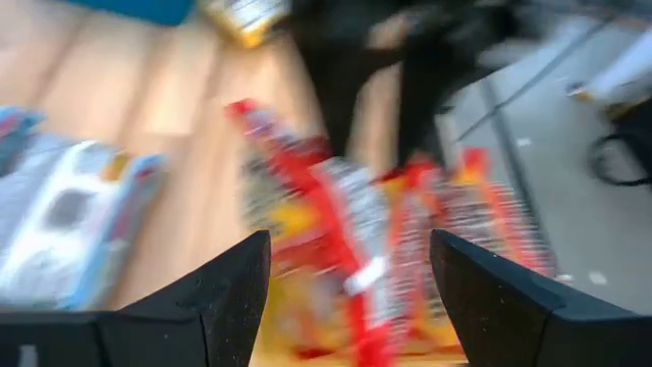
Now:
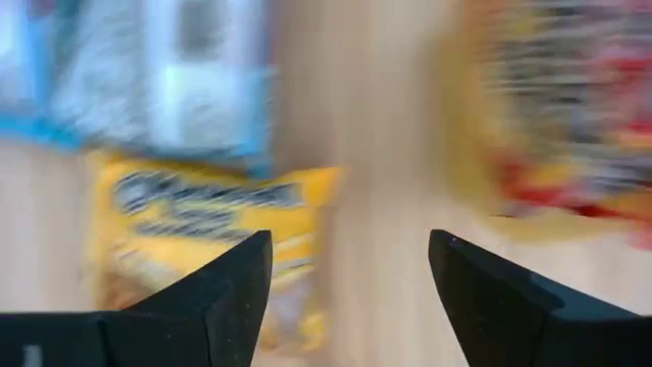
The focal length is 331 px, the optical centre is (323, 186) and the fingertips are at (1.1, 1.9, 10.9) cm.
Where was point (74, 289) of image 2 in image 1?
out of view
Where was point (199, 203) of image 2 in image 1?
out of view
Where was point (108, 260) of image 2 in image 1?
out of view
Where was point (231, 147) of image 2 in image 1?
[60, 299]
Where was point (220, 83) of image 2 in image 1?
[67, 247]
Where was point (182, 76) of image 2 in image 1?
[36, 240]
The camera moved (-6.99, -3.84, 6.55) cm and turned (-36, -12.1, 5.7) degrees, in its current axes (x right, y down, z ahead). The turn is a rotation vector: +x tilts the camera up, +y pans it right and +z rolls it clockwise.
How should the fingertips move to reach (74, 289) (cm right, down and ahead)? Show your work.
In image 1: out of view, so can't triangulate
Depth ≈ 21.1 cm
Right of the camera ≈ -16.1 cm
Down from the camera ≈ 6.7 cm
Offset = (right, down, depth) − fingertips = (-16.1, 6.7, 21.1) − (1.1, 1.9, 10.9) = (-17.2, 4.8, 10.2) cm
Between the fingers? no
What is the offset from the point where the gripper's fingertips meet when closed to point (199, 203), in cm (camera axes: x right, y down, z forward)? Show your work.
In image 1: out of view, so can't triangulate
Depth ≈ 17.0 cm
Right of the camera = (x − centre x) × depth ÷ focal length = (199 − 323) × 17.0 ÷ 331 = -6.4 cm
Down from the camera = (y − centre y) × depth ÷ focal length = (203 − 186) × 17.0 ÷ 331 = 0.9 cm
Offset = (right, down, depth) − fingertips = (-6.4, 0.9, 17.0) − (1.1, 1.9, 10.9) = (-7.5, -1.0, 6.1) cm
Between the fingers? no
